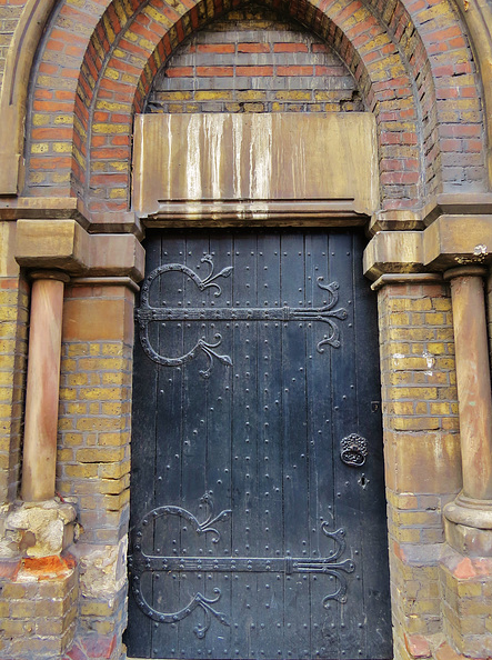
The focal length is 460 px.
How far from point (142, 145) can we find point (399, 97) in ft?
5.19

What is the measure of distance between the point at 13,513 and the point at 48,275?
1232 millimetres

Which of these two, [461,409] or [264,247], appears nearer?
[461,409]

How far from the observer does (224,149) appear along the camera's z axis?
9.10ft

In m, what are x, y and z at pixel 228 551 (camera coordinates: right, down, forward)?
(-0.10, 1.30, 2.70)

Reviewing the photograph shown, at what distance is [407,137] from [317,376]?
1.54m

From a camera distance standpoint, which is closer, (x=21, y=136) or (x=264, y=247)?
(x=21, y=136)

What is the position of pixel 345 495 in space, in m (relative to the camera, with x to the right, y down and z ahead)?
(0.59, 0.98, 2.73)

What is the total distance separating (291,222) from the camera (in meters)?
2.81

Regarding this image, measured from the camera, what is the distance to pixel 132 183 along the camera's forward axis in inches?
109

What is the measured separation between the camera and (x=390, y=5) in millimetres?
2665

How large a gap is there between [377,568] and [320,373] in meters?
1.17

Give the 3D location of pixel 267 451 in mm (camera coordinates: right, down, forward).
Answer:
(127, 728, 2751)

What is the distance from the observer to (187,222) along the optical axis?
2818mm

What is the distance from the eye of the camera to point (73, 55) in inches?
99.9

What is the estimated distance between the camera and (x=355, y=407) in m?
2.78

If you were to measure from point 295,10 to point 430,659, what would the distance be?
382 cm

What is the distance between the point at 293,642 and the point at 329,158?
9.32 ft

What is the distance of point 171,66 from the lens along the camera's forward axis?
2.97 meters

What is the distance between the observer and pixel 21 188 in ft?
8.05
